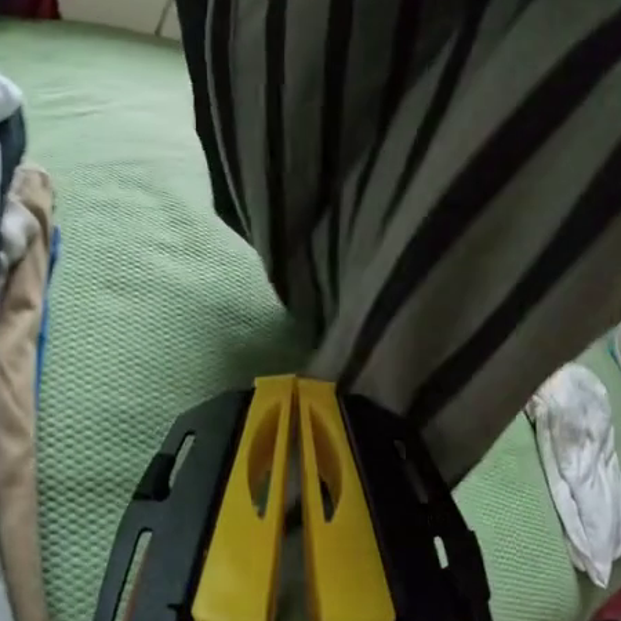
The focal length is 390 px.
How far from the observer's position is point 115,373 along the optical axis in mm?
265

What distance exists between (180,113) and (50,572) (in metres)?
0.705

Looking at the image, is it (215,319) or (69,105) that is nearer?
(215,319)

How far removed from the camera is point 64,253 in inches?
12.41

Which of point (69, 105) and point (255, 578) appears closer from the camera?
point (255, 578)

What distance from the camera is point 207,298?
0.359 m

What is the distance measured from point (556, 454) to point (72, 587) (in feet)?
1.687

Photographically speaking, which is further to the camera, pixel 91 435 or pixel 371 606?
pixel 91 435

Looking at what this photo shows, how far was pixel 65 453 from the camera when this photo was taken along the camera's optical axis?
21.1 centimetres

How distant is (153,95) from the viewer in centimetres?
66.9

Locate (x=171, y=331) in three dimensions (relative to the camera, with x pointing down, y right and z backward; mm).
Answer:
(15, -117, -316)

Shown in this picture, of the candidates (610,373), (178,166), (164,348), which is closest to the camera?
(164,348)

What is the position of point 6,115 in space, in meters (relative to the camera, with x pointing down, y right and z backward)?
(-0.166, -0.227, -0.229)

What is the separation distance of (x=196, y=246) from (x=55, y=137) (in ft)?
0.963

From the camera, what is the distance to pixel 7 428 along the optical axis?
17.1 cm

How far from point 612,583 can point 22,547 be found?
720 millimetres

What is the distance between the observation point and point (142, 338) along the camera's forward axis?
29.8 cm

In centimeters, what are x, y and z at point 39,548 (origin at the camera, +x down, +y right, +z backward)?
(12.1, -15.2, -15.1)

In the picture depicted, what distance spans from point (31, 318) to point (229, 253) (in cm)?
23.1

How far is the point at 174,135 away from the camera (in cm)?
57.2

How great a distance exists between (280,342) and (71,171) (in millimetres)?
331

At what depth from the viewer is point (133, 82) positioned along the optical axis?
2.272ft

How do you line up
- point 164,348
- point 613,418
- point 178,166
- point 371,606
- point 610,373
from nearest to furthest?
point 371,606
point 164,348
point 178,166
point 613,418
point 610,373
